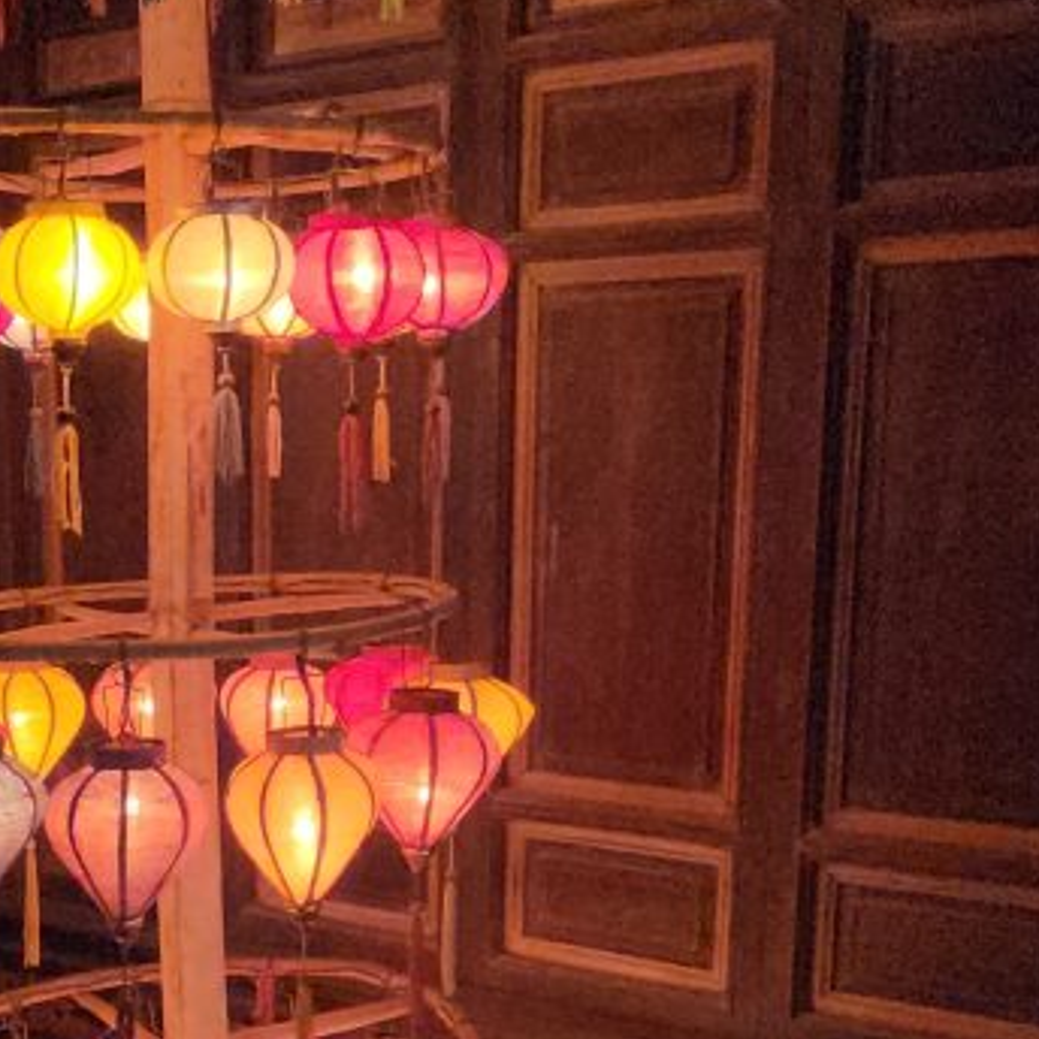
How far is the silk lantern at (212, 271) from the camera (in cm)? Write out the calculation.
Endpoints: (148, 270), (294, 270)
True span: about 19.4 cm
Span in the image = 294 - 148 = 146 px
Focal length: about 1600 px
Distance = focal length * true span / span in the image = 1600 * 19.4 / 146 = 212.6 cm
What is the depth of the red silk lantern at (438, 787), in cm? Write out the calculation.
Endpoints: (471, 709), (377, 824)
True span: about 21.0 cm
Span in the image = sqrt((471 - 377)^2 + (824 - 709)^2) = 149 px
Distance = focal length * true span / span in the image = 1600 * 21.0 / 149 = 225.5 cm
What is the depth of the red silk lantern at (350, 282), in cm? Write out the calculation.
Endpoints: (351, 212), (351, 354)
True span: about 19.7 cm
Span in the image = 354 - 212 = 142 px
Distance = focal length * true span / span in the image = 1600 * 19.7 / 142 = 222.0 cm
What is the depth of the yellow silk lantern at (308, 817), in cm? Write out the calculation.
Endpoints: (302, 741), (301, 914)
True span: about 24.3 cm
Span in the image = sqrt((302 - 301)^2 + (914 - 741)^2) = 173 px
Distance = focal length * true span / span in the image = 1600 * 24.3 / 173 = 224.7 cm
